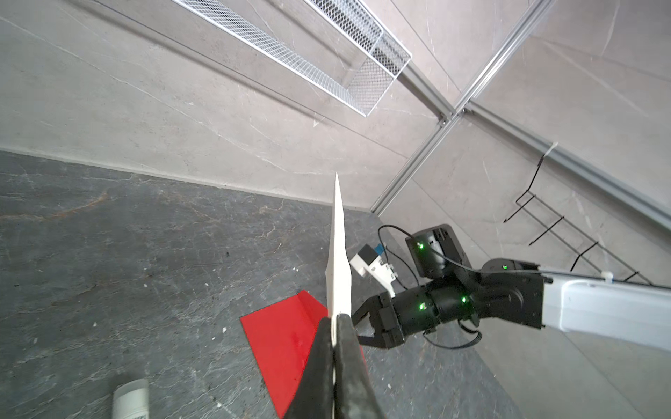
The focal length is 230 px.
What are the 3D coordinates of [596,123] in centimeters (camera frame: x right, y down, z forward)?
(62.6, -16.6, 56.0)

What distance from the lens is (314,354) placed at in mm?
67

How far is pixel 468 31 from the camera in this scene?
0.617m

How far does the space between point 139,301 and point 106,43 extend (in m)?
0.336

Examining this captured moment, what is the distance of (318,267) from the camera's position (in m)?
0.512

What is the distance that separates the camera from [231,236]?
441 mm

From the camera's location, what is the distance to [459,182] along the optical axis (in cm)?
76.6

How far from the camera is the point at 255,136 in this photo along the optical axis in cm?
52.0

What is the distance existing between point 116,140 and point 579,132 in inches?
39.40

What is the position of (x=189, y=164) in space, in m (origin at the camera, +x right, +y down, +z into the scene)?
(-0.304, -0.065, 0.490)

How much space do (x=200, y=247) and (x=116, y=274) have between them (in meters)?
0.108

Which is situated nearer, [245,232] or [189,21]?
[189,21]

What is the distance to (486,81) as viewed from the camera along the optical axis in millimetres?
735

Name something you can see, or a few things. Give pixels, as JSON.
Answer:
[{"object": "letter", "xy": [339, 276]}]

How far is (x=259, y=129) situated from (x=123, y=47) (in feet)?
0.768

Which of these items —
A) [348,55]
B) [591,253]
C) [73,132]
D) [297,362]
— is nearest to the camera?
[297,362]

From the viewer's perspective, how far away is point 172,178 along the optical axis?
18.80 inches

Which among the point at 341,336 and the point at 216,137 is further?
the point at 216,137
